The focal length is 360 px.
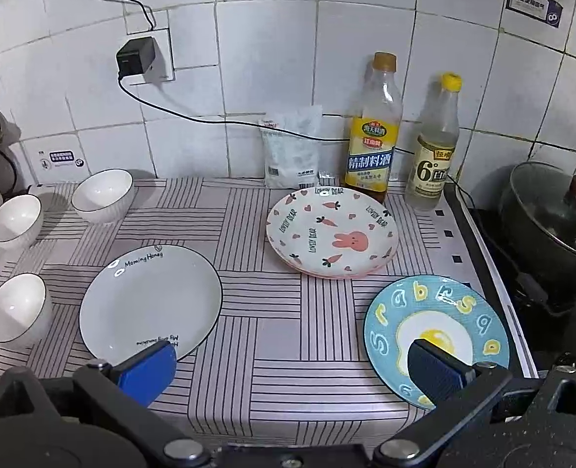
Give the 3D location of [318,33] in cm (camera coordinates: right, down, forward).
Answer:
(4.6, -30.9, 50.2)

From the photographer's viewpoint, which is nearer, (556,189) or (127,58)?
(127,58)

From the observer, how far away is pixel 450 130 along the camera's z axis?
0.520m

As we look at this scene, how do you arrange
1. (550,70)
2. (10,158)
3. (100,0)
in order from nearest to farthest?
1. (100,0)
2. (550,70)
3. (10,158)

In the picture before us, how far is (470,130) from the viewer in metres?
0.604

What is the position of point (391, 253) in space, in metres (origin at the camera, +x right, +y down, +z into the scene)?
(0.148, 0.026, 0.509)

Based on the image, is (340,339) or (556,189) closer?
(340,339)

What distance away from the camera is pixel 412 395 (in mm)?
366

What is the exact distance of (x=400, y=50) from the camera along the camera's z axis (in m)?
0.512

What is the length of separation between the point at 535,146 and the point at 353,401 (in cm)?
61.5

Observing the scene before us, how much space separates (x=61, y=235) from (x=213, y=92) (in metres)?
0.371

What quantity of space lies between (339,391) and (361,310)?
12.0 centimetres

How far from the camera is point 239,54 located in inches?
20.74

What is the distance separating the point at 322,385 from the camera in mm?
396

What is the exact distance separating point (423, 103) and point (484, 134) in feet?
0.480

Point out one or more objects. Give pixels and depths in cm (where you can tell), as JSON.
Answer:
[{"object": "egg plate", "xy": [436, 339]}, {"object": "lidded pot", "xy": [562, 221], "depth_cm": 51.2}, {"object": "bunny plate", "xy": [332, 234], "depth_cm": 56.5}]

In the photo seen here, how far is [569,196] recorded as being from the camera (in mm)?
485

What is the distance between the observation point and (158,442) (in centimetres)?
5.5
